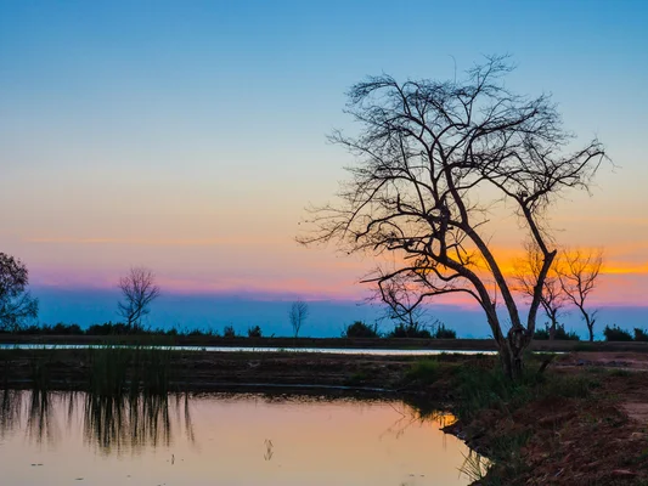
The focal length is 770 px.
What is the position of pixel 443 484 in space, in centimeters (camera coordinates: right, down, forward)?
(186, 376, 1200)

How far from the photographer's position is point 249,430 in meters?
16.5

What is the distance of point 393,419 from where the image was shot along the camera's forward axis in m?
19.3

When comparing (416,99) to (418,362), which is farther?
(418,362)

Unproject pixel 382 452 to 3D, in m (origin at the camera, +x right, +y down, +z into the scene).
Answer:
(1.11, 3.99, 14.62)

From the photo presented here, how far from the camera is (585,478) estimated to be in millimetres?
8628

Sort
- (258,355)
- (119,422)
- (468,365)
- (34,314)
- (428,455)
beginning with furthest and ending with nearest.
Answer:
(34,314)
(258,355)
(468,365)
(119,422)
(428,455)

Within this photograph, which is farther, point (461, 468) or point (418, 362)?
point (418, 362)

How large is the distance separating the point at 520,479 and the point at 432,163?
8960mm

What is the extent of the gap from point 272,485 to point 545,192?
977 centimetres

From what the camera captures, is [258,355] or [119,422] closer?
[119,422]

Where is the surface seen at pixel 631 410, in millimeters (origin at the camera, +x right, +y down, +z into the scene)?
(4903, 2666, 12326)

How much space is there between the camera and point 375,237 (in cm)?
1762

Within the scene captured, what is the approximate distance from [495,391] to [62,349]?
19210 mm

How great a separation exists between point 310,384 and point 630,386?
1398cm

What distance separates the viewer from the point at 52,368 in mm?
28181

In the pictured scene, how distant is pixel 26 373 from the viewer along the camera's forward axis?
28.3 metres

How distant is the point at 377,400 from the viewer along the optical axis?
78.0 ft

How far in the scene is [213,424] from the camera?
1741 cm

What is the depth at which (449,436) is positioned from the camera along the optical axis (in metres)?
16.8

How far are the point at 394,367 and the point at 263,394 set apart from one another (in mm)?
6268

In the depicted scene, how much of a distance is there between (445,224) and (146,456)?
8.28 metres

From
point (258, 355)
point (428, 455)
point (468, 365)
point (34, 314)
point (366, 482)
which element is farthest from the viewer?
point (34, 314)
